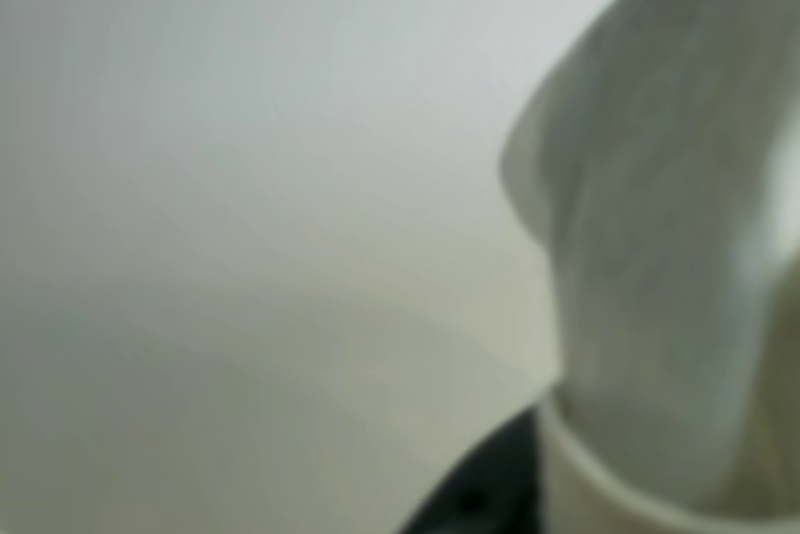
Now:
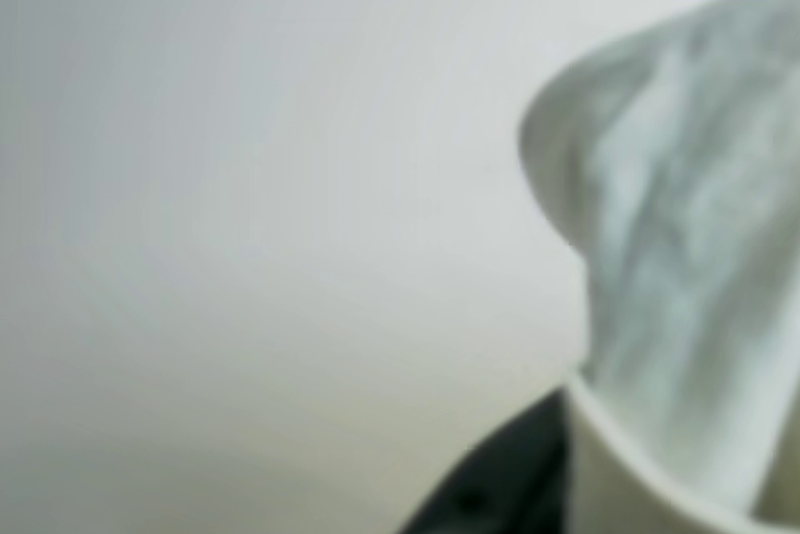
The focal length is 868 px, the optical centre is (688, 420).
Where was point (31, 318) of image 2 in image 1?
[307, 175]
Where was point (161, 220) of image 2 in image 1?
[437, 101]
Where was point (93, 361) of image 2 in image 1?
[350, 223]
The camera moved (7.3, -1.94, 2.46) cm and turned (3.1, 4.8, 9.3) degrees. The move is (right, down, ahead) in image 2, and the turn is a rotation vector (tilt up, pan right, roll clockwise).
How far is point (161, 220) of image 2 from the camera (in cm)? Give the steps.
In image 1: (437, 101)
Lens distortion: small
With the camera's turn undone = (437, 101) rotated by (-3.1, -4.8, -9.3) degrees = (316, 195)
Shift in x = 316 - 161 = 155 px
Pixels from centre = 316 - 688 = -372 px
Depth = (focal length × move right - pixels from centre × move ahead) / shift = (868 × 7.3 - (-372) × 2.46) / 155 = (6336.4 - (-915.12)) / 155 = 7251.52 / 155 = 46.8 cm
